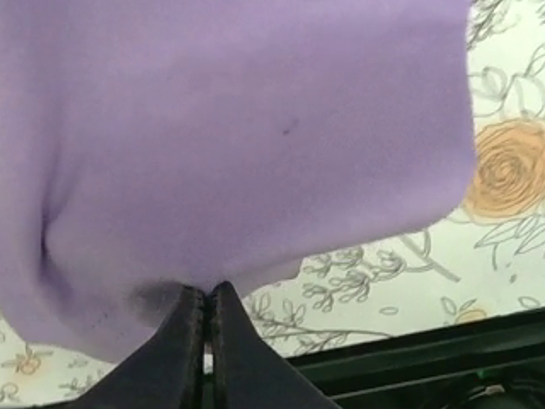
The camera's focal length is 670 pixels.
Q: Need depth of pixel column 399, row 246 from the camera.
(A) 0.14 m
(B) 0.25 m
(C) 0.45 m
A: (B)
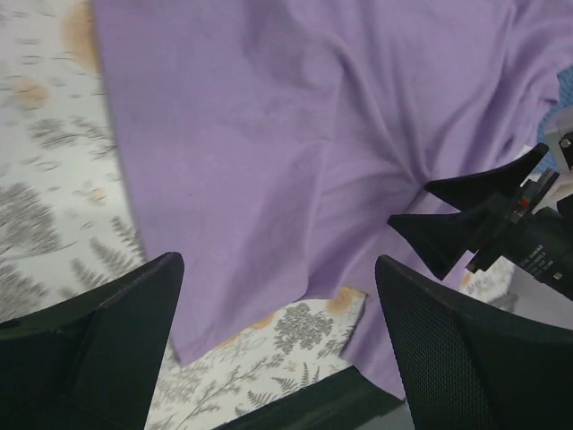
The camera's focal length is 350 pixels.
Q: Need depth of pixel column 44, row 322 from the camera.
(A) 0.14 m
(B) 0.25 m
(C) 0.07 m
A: (C)
